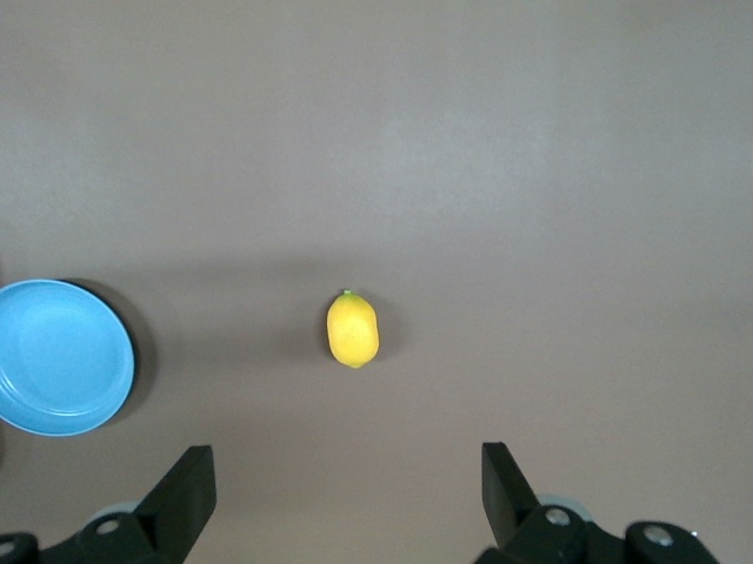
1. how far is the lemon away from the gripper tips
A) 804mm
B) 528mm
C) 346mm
C)
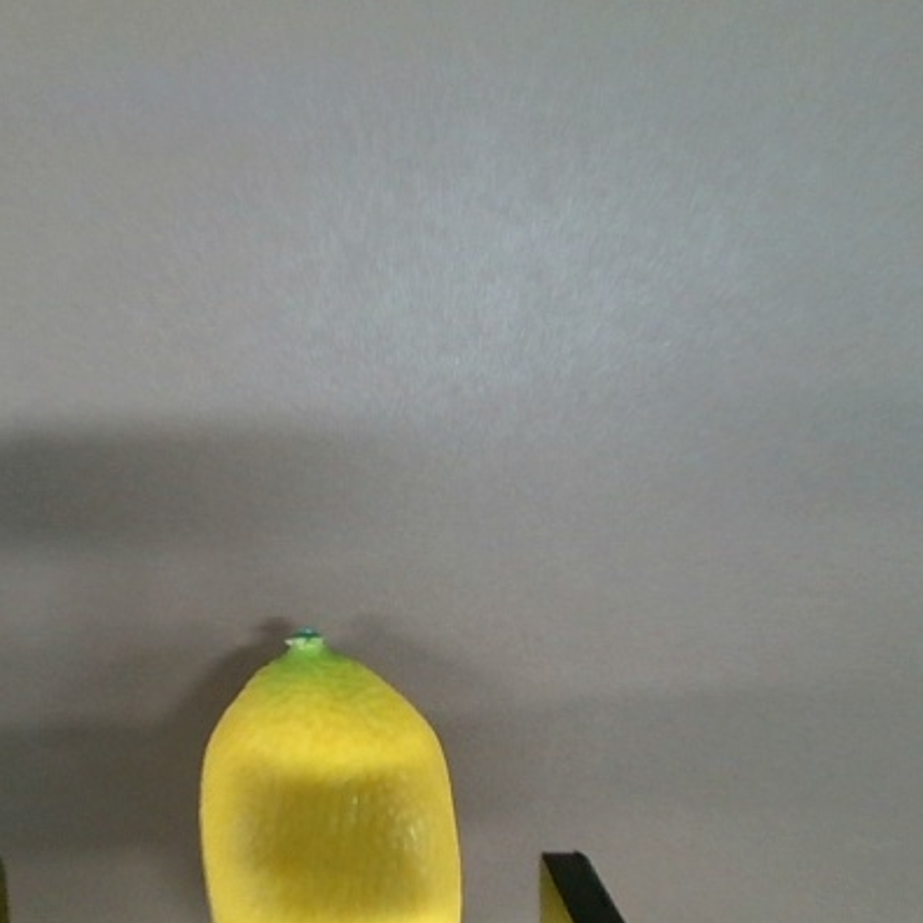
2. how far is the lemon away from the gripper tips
16mm
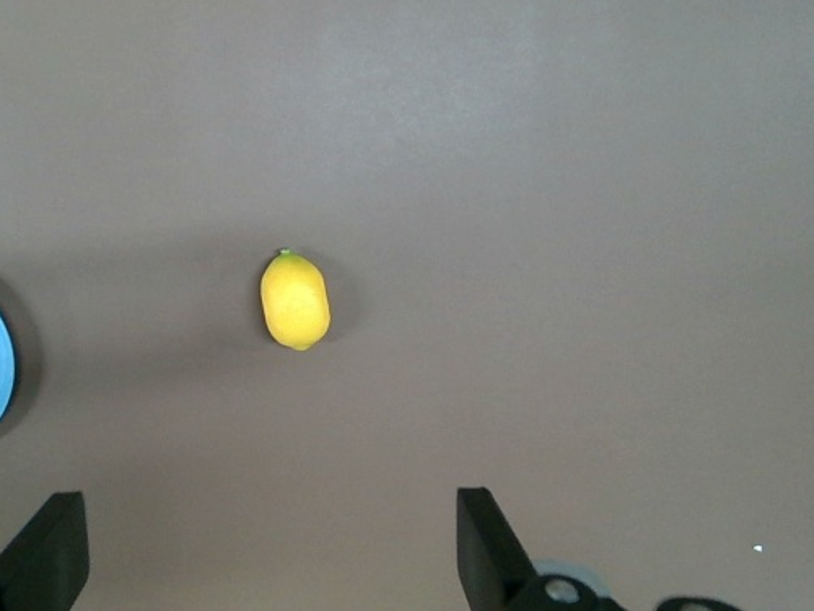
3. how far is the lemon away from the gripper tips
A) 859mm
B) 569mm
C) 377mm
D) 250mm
C)
